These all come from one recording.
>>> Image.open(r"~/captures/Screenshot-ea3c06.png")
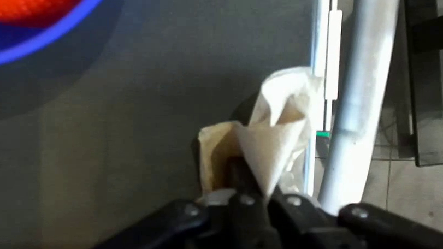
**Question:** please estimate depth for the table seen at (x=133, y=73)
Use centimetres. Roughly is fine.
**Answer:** 17cm

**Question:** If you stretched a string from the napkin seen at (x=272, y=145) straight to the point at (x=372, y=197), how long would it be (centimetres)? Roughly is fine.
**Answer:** 104cm

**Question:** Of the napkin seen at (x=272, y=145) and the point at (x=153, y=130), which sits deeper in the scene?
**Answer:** the point at (x=153, y=130)

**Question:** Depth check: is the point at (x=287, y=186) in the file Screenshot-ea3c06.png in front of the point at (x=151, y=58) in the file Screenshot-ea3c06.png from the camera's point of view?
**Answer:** yes

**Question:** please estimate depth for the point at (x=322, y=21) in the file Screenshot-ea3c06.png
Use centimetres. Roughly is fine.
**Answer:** 17cm

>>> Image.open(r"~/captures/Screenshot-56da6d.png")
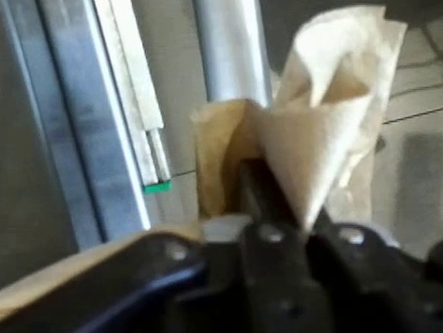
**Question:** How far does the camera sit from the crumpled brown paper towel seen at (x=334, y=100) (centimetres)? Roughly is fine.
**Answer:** 15cm

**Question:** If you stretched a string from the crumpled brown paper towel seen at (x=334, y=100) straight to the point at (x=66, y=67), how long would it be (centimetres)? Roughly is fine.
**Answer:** 9cm

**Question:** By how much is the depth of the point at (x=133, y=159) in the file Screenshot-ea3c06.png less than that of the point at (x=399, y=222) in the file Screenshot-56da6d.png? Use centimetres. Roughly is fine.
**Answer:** 92cm

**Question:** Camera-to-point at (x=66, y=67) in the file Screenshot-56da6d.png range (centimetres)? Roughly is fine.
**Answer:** 20cm

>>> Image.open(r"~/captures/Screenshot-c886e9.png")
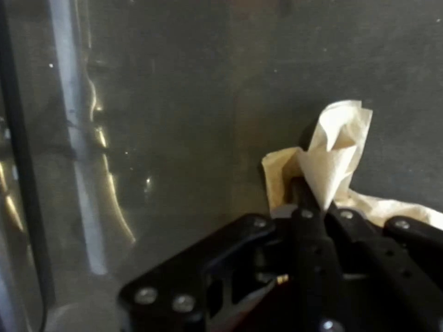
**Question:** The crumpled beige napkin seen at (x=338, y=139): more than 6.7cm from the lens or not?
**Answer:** yes

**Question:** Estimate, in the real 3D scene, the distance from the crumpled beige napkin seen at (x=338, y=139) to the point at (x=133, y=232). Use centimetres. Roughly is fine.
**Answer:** 13cm

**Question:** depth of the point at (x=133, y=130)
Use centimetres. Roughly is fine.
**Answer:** 19cm

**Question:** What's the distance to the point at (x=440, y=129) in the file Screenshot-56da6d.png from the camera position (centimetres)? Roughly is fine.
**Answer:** 108cm

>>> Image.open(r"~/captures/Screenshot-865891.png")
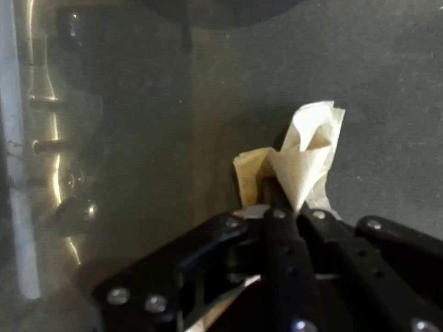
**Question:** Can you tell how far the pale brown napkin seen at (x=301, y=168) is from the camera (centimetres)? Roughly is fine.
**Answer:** 14cm

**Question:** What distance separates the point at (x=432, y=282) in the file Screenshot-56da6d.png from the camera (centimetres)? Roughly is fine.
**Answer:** 12cm

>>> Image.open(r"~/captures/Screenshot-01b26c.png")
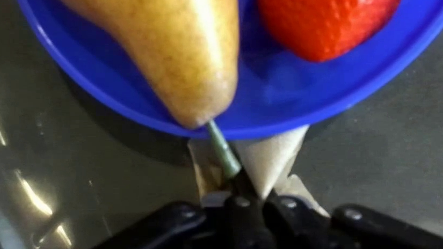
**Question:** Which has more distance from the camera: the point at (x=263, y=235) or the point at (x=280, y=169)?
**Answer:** the point at (x=280, y=169)

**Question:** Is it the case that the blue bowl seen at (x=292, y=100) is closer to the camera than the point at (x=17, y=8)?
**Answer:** yes

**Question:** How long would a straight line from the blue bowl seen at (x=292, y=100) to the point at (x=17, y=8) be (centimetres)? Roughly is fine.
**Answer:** 13cm

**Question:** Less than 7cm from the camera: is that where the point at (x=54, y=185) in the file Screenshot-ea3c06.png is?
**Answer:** no

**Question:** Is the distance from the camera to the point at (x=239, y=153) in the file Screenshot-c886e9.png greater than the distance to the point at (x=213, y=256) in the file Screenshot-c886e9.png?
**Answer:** yes

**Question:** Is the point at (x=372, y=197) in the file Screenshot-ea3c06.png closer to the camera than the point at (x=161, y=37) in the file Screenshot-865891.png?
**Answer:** no

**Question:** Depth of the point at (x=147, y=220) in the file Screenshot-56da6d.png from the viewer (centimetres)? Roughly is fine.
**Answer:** 21cm

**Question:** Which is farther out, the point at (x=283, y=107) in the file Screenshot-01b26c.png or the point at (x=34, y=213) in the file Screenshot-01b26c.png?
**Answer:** the point at (x=34, y=213) in the file Screenshot-01b26c.png

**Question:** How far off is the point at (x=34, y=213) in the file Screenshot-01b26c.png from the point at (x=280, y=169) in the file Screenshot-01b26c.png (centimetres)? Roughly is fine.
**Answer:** 13cm

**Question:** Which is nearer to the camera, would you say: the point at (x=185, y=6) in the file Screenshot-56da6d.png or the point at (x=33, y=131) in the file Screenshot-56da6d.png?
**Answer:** the point at (x=33, y=131) in the file Screenshot-56da6d.png

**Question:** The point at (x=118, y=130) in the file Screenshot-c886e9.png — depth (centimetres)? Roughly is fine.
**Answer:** 19cm

